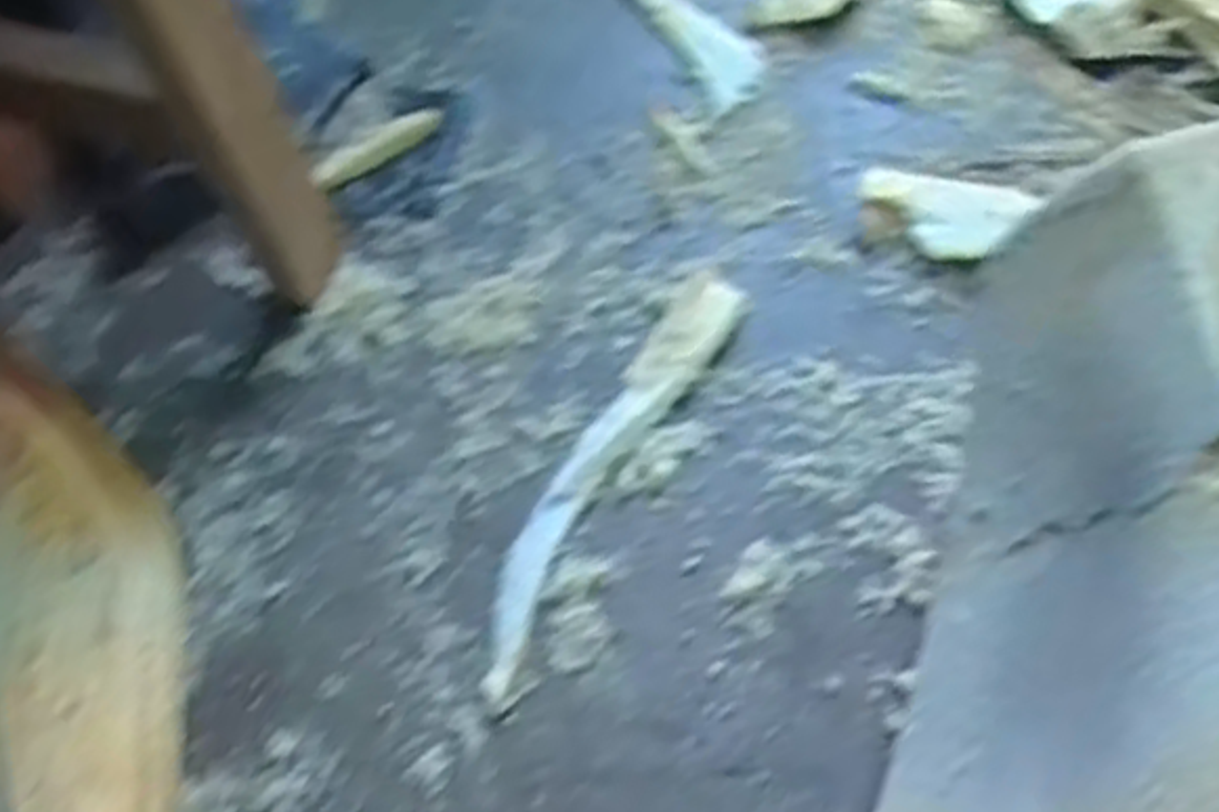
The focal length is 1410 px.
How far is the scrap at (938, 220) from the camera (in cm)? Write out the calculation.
Edge pixels: (858, 181), (1036, 209)
Physical size ≈ 11.1 cm
Size in pixels = sqrt((1036 - 858)^2 + (209 - 181)^2) = 180 px
Depth = focal length * physical size / size in pixels = 1410 * 11.1 / 180 = 87.0 cm
